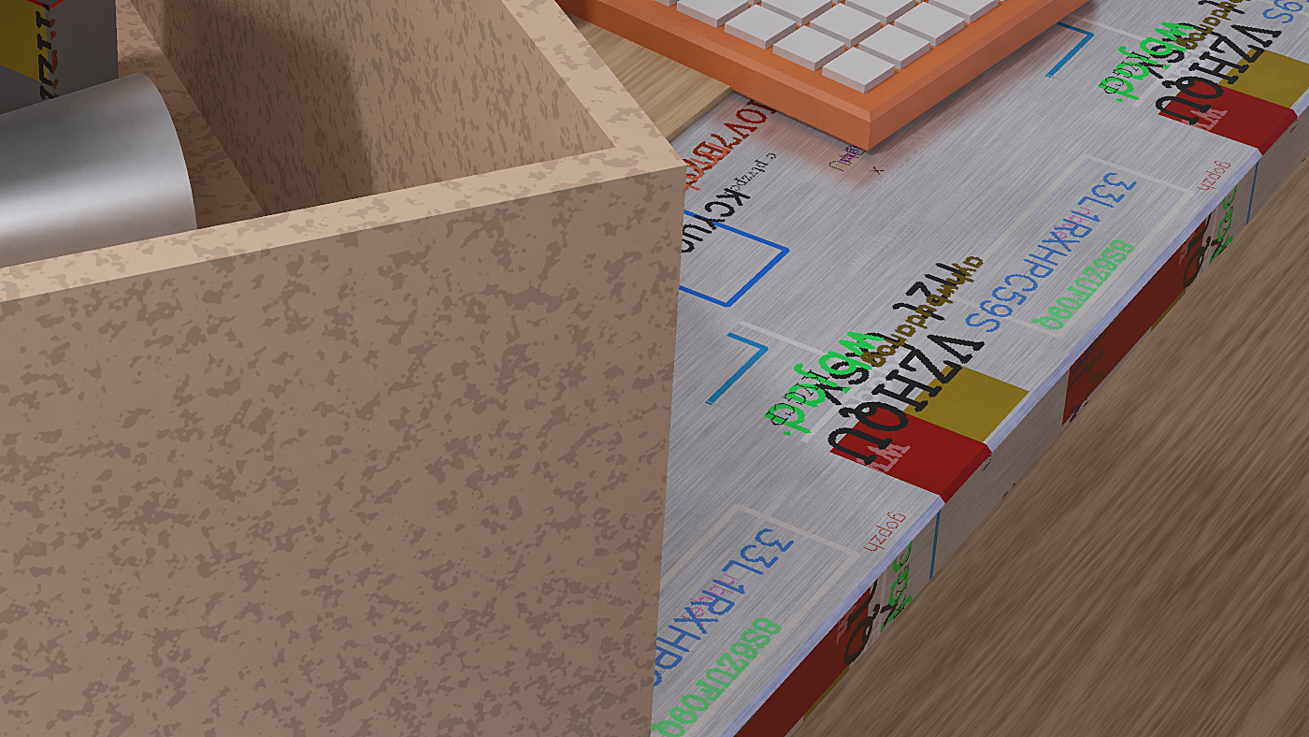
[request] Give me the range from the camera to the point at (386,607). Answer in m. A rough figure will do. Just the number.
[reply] 0.9
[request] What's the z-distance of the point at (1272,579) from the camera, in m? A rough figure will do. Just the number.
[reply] 2.2
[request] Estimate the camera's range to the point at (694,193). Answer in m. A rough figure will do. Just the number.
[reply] 1.1
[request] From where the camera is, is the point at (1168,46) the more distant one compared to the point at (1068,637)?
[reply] No.
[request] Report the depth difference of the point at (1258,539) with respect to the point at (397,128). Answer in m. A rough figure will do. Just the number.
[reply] 1.3
